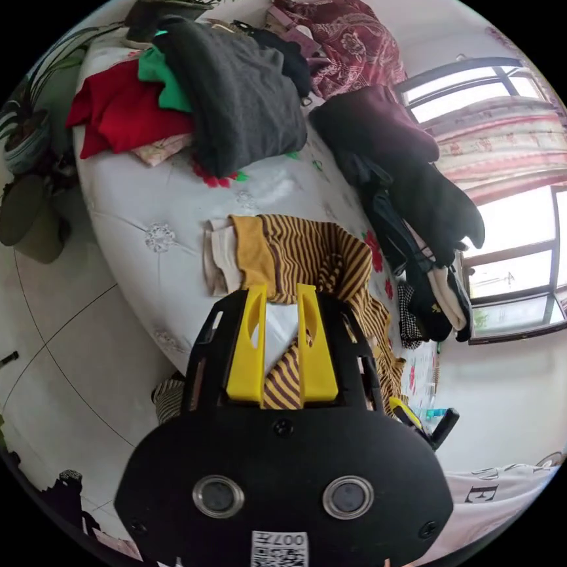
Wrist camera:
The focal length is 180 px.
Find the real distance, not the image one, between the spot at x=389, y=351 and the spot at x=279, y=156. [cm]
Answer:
about 65.6 centimeters
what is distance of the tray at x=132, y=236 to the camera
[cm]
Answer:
can't see any tray
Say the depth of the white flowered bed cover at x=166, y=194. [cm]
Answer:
about 18.8 centimeters
